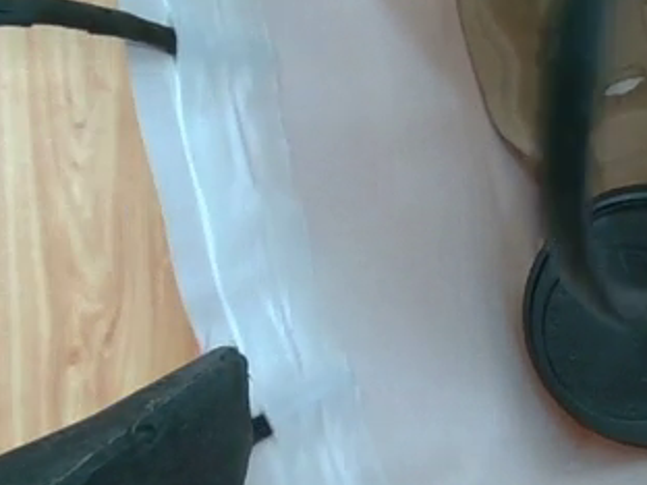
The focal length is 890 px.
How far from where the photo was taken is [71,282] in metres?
0.356

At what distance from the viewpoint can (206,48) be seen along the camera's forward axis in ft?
0.600

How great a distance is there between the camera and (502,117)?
0.384 meters

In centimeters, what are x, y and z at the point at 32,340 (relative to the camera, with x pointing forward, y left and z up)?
(35.1, 10.3, -3.6)

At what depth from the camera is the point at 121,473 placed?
10.5 centimetres

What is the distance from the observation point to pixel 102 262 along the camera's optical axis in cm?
35.9

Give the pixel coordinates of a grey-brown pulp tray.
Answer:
[627,23]

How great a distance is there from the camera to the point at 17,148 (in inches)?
14.07

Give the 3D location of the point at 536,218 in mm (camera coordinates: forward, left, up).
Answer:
(396, -97, 11)

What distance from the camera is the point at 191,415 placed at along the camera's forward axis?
0.416 ft

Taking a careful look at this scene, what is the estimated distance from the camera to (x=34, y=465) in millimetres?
103
